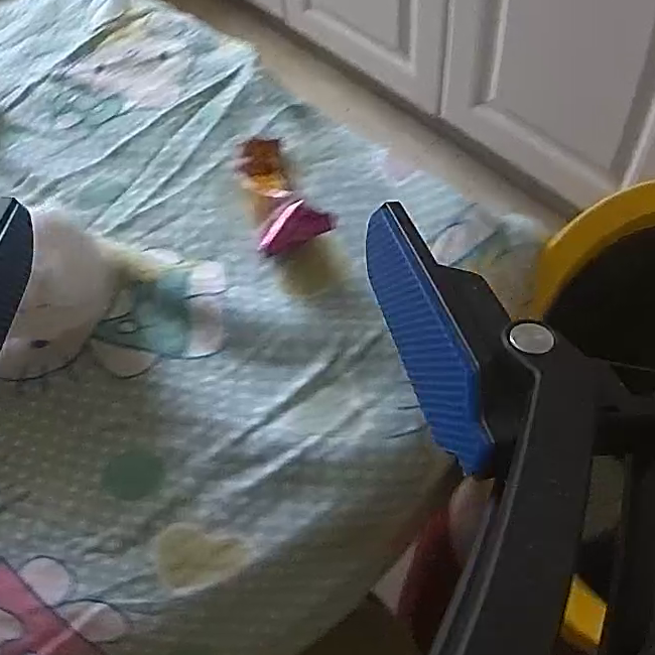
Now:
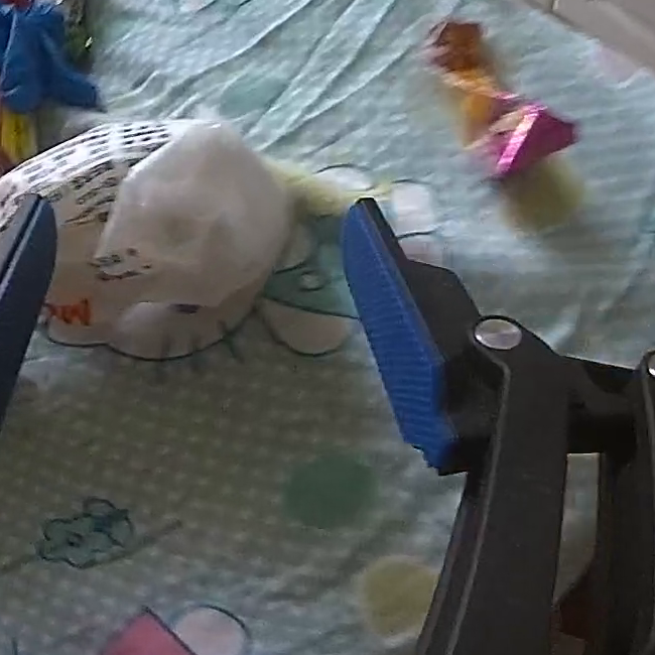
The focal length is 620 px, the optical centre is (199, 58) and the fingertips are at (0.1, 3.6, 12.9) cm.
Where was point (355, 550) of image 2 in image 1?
[150, 518]
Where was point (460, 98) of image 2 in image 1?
[251, 197]
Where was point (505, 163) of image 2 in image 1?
[264, 246]
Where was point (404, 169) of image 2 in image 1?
[208, 249]
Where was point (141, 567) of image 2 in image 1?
out of view
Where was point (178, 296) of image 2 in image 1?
[35, 335]
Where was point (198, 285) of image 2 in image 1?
[49, 327]
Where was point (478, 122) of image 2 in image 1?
[261, 215]
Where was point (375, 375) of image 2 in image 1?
[170, 392]
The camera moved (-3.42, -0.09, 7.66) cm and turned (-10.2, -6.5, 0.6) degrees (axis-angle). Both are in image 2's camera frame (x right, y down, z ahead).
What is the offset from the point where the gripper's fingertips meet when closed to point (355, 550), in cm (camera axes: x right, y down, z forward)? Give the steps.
Same point in image 1: (150, 518)
Lens distortion: too large to triangulate
Depth ≈ 11.8 cm
Right of the camera ≈ 4.0 cm
Down from the camera ≈ 12.6 cm
Offset = (right, down, depth) - fingertips = (4.0, 12.6, 11.8) - (0.1, 3.6, 12.9) = (3.9, 9.0, -1.1) cm
Would the fingertips close on that exact spot? no
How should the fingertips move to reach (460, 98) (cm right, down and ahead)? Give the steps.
Same point in image 1: (251, 197)
Lens distortion: too large to triangulate
Depth ≈ 20.0 cm
Right of the camera ≈ 9.0 cm
Down from the camera ≈ 1.4 cm
Offset = (right, down, depth) - fingertips = (9.0, 1.4, 20.0) - (0.1, 3.6, 12.9) = (8.9, -2.2, 7.1) cm
Would the fingertips close on that exact spot? no
